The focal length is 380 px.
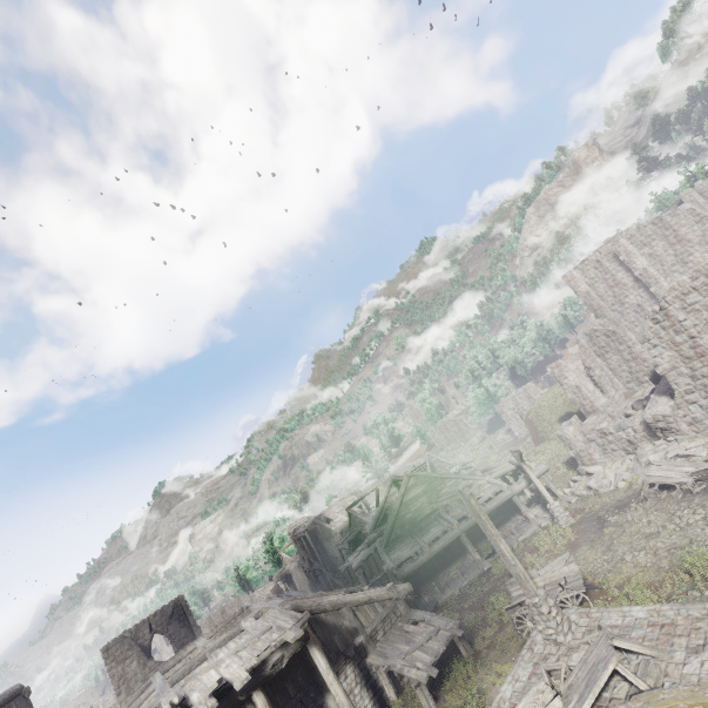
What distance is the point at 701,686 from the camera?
21.5 ft

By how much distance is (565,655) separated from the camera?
33.2 feet

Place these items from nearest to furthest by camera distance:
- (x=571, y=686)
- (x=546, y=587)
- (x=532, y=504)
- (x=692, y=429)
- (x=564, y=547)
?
(x=571, y=686)
(x=546, y=587)
(x=564, y=547)
(x=692, y=429)
(x=532, y=504)

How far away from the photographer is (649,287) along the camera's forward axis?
116 feet

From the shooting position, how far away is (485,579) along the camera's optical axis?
803 inches

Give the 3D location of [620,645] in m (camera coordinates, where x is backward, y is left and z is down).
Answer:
(-8.63, -6.15, 6.74)

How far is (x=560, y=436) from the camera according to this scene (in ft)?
81.3

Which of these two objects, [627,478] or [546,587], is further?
[627,478]

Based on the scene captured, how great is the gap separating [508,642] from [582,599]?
3.29 m

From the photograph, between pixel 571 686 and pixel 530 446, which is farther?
pixel 530 446

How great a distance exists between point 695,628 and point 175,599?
38.1m

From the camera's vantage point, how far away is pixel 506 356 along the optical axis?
79.2 meters

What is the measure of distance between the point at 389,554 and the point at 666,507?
14.7 metres

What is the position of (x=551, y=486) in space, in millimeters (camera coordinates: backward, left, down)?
(-23506, -12351, 8344)

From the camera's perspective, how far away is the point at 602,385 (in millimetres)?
30090

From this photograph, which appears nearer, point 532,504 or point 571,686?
point 571,686

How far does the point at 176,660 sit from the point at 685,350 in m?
29.9

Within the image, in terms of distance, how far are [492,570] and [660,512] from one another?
29.0ft

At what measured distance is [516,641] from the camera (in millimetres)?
14338

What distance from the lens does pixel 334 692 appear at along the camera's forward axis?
13087mm

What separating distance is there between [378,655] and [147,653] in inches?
1058

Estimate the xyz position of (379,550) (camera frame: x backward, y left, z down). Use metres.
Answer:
(-24.14, -1.68, 12.71)

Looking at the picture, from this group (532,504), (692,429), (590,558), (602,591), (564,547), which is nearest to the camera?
(602,591)
